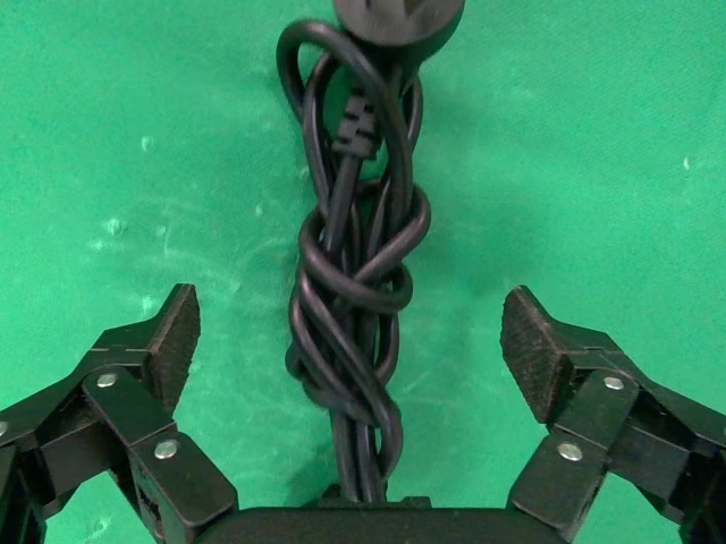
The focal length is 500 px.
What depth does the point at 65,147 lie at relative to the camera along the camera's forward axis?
0.439 ft

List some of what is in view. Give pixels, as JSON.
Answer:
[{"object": "power cord", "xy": [356, 272]}]

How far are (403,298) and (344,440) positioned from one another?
1.82 inches

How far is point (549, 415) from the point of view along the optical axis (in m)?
0.131

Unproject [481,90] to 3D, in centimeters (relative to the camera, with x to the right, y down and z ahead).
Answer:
(3.4, -5.3, 14.6)

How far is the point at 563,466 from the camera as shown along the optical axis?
0.277ft

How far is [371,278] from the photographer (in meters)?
0.128

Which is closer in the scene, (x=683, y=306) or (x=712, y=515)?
(x=712, y=515)

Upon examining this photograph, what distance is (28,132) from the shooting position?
132 millimetres

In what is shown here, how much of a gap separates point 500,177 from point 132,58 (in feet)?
0.365

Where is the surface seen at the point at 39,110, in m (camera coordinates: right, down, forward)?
(-0.091, -0.046, 0.131)

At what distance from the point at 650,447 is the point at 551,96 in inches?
3.85

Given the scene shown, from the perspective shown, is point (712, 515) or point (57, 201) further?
point (57, 201)

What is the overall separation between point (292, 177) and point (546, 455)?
98mm

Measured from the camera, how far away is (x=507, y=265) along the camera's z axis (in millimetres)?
161

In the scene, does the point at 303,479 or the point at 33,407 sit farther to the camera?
the point at 303,479

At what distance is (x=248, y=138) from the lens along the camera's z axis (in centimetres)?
14.0

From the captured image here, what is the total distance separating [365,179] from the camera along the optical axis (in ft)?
0.459
